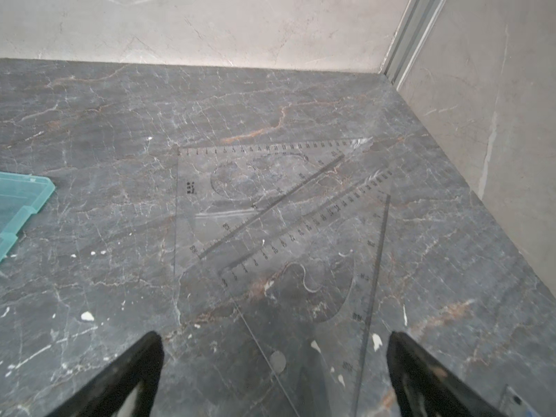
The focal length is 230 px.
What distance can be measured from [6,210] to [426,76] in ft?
1.798

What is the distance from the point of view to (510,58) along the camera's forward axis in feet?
0.927

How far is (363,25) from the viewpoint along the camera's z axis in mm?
376

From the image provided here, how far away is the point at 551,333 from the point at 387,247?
0.147 metres

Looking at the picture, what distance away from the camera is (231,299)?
18.2 cm

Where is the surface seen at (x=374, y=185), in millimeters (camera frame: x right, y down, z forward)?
(112, -25, 270)

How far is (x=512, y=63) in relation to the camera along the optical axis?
28.1 cm

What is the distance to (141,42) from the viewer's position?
0.349 m

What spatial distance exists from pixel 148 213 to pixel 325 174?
185 millimetres

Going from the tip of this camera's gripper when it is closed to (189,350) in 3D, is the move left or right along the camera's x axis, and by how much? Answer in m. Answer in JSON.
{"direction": "left", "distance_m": 0.062}

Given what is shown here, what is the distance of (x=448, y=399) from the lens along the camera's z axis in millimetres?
62

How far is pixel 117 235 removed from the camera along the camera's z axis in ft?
0.653

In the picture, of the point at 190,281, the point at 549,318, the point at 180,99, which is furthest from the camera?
the point at 180,99

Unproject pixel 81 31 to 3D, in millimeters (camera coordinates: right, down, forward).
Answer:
(-279, -234, 334)

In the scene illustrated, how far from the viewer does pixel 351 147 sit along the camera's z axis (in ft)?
0.998

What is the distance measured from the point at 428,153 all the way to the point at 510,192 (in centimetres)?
10.2

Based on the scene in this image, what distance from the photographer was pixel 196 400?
0.146 m

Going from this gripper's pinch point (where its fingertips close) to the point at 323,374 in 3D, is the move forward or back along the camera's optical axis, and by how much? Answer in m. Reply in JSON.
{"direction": "forward", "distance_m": 0.067}

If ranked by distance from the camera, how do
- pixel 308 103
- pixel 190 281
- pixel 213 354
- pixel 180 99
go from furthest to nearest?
pixel 308 103 > pixel 180 99 > pixel 190 281 > pixel 213 354

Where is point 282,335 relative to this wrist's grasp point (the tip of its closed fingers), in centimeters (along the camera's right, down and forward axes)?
(0.2, 3.7, 7.7)

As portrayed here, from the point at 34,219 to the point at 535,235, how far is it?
0.503 meters

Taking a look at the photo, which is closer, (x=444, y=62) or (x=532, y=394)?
(x=532, y=394)

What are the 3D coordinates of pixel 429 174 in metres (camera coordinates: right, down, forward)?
(0.192, -0.039, 0.294)

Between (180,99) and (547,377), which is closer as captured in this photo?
(547,377)

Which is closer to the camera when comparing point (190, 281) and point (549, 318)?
point (190, 281)

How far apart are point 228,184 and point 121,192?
99 millimetres

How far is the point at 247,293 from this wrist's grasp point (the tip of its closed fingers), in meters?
0.095
